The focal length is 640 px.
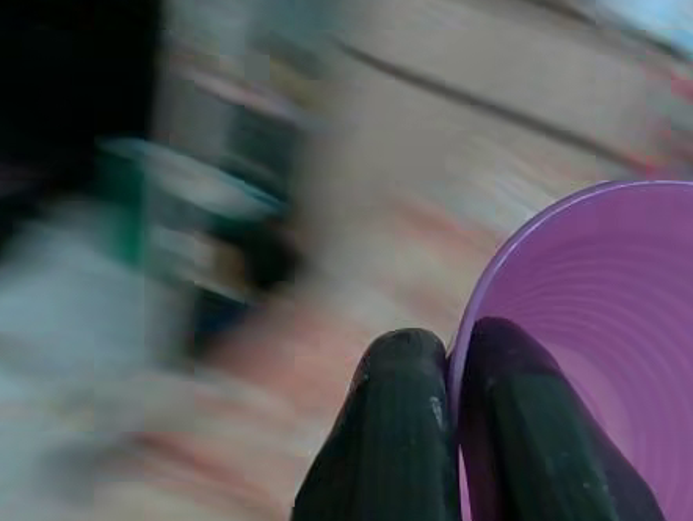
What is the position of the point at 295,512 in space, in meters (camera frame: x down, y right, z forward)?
(0.026, -0.005, 0.064)

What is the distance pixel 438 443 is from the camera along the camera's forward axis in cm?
6.3

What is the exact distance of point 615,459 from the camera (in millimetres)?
61

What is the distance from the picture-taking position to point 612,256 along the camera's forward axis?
0.121 metres

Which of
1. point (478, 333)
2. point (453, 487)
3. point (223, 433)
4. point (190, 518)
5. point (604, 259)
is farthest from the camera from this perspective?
point (223, 433)

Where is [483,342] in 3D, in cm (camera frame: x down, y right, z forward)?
(1.1, 1.8, 8.2)

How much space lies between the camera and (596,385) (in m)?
0.140

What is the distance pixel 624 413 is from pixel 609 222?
51 mm

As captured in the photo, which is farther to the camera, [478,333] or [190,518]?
[190,518]

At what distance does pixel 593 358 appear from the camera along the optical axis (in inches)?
5.53

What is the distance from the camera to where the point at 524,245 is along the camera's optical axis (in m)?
0.096

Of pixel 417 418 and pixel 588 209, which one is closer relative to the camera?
pixel 417 418

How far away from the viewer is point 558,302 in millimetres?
133

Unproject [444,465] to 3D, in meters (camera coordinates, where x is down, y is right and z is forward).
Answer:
(0.020, 0.010, 0.061)

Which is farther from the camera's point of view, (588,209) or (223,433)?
(223,433)

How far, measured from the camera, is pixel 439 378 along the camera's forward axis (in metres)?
0.074

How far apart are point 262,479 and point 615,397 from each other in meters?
0.159

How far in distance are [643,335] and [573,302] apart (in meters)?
0.017

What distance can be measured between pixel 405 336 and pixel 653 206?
5.3 centimetres

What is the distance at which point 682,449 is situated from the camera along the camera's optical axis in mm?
127

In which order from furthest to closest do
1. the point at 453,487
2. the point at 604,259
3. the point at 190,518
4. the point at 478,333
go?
the point at 190,518 > the point at 604,259 > the point at 478,333 > the point at 453,487

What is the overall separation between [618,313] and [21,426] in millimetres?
898

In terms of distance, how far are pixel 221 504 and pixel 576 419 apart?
20.1 cm
